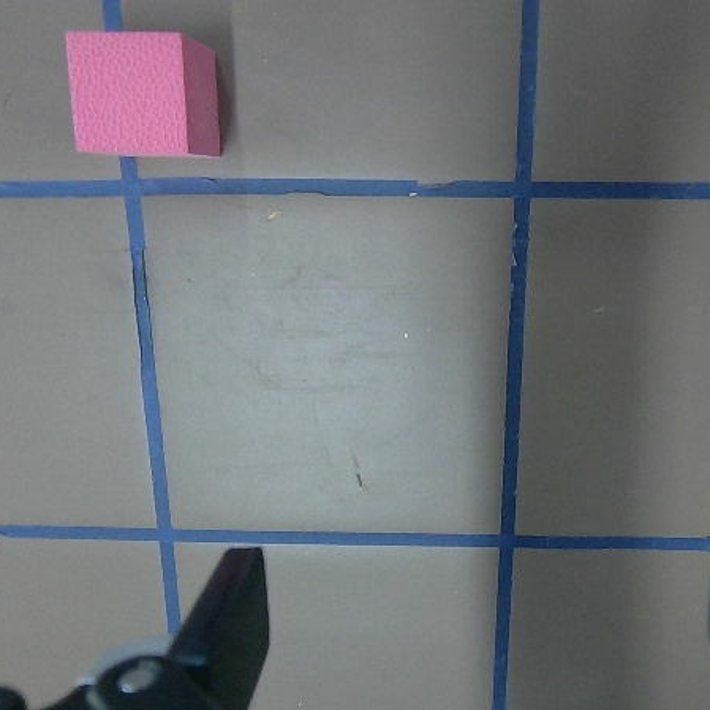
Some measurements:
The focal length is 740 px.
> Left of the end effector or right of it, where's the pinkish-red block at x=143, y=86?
left
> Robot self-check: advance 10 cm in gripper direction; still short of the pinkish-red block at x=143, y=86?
yes
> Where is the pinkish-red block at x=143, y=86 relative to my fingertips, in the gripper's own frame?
16.8 cm left, 14.0 cm up, 25.2 cm forward
